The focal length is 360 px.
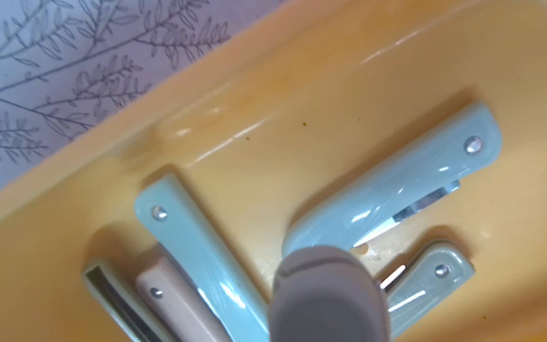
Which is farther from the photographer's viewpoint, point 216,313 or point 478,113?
point 216,313

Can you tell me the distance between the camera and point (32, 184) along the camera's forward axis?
0.312 ft

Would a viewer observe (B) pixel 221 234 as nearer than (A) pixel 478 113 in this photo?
No

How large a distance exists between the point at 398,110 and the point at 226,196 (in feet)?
0.257

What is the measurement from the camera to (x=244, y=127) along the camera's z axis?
149 mm

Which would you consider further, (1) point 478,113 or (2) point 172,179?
(2) point 172,179

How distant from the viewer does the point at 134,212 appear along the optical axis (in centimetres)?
16.2

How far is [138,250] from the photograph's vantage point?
0.171 m

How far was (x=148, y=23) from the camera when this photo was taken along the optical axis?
148 millimetres

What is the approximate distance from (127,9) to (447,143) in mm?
128

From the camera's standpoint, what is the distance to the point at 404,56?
0.431 feet

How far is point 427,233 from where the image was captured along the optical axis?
0.145 metres

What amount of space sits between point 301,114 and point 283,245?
0.053m

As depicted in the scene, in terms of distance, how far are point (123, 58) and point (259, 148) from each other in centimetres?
6.0

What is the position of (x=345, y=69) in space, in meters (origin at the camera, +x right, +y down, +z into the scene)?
(0.028, -0.036, 0.136)

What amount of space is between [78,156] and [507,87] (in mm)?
139

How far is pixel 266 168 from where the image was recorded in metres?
0.152

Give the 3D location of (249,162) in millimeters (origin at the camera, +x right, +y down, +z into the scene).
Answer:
(-8, -3, 152)

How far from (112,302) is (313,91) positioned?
0.115 meters

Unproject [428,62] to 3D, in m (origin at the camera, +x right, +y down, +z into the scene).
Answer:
(0.059, -0.038, 0.130)

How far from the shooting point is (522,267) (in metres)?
0.141
